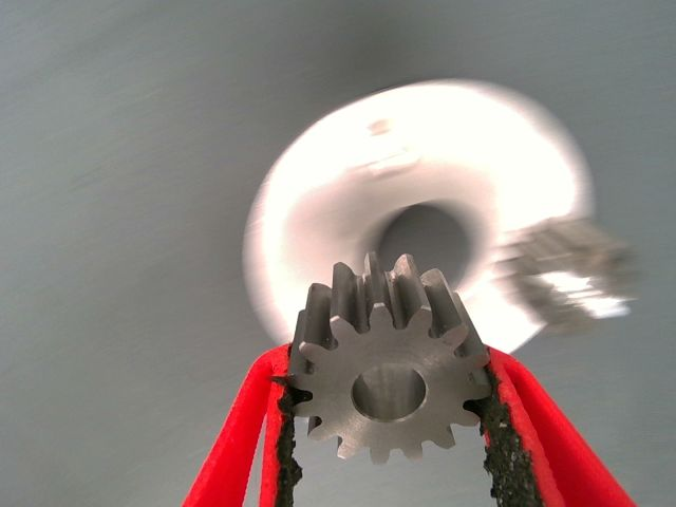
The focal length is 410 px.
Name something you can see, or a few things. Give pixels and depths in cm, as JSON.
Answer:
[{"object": "plate", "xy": [423, 148], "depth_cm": 15.6}, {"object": "smaller gear", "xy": [386, 375], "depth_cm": 8.9}]

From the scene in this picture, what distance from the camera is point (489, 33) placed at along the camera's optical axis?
5.71 inches

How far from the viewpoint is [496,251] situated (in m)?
0.18

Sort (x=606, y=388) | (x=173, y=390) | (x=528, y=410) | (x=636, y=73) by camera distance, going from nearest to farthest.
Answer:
(x=528, y=410) → (x=636, y=73) → (x=173, y=390) → (x=606, y=388)

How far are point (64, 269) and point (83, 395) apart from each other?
6.8 cm

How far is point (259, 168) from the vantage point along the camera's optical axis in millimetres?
156

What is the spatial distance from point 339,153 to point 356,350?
9.3 cm

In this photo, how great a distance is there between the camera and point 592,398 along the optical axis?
0.24m

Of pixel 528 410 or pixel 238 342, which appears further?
pixel 238 342

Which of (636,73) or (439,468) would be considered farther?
(439,468)

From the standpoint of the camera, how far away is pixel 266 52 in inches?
5.53

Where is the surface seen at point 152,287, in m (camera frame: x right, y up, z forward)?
(-0.081, -0.012, 0.174)

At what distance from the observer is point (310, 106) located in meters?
0.15

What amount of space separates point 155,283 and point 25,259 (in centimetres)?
5.0

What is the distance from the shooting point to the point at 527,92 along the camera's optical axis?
0.507ft

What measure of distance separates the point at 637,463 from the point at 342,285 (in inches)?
11.54

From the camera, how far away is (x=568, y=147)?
166 mm

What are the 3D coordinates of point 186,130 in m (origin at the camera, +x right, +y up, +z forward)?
(-0.057, 0.047, 0.149)
